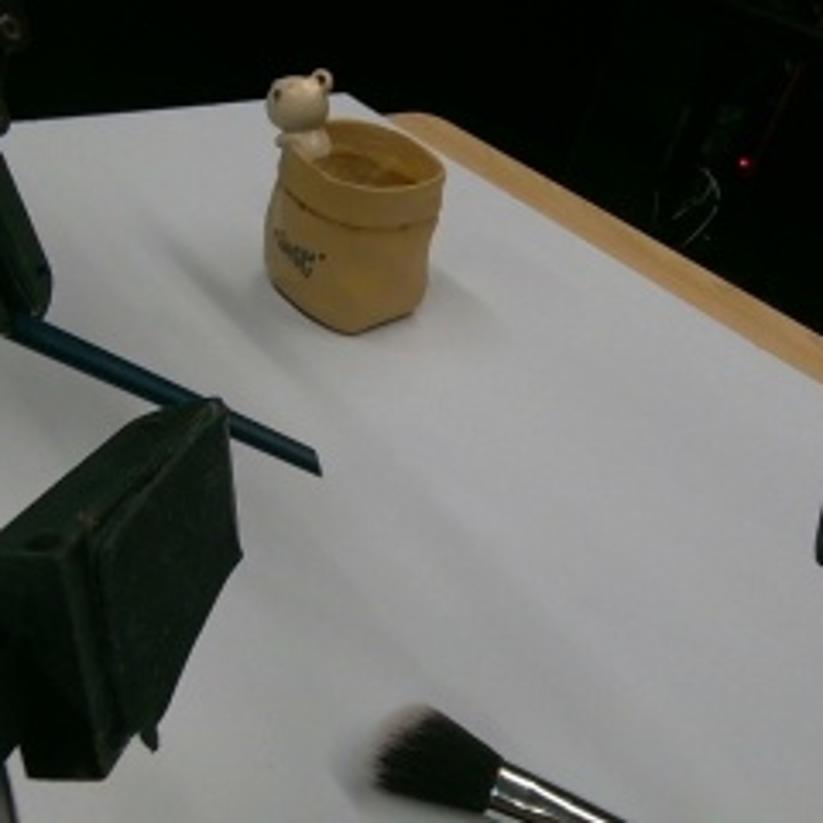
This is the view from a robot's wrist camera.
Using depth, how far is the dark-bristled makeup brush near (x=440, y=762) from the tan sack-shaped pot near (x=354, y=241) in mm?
Roughly 218 mm in a straight line.
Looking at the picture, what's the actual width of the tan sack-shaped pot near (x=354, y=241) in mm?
Looks like 80 mm.
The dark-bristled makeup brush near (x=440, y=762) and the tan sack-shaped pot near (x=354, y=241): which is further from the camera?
Probably the tan sack-shaped pot.
